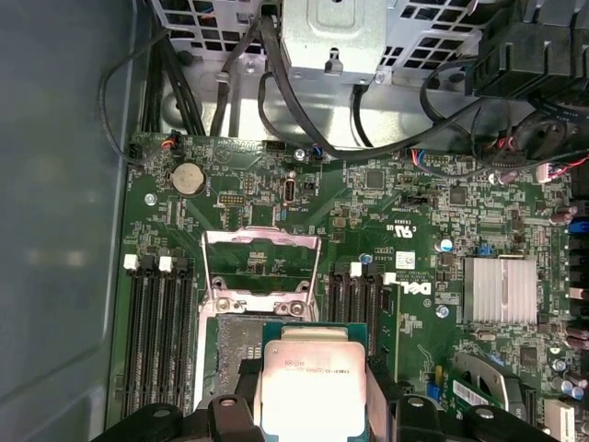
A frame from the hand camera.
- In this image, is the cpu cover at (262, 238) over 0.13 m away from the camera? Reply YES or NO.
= YES.
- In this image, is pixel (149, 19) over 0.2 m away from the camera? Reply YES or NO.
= YES.
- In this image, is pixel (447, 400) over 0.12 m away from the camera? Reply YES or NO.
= YES.
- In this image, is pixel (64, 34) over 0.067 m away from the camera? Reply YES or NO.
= YES.
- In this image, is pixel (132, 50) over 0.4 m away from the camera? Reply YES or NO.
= NO.
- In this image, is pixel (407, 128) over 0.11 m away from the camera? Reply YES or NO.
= YES.
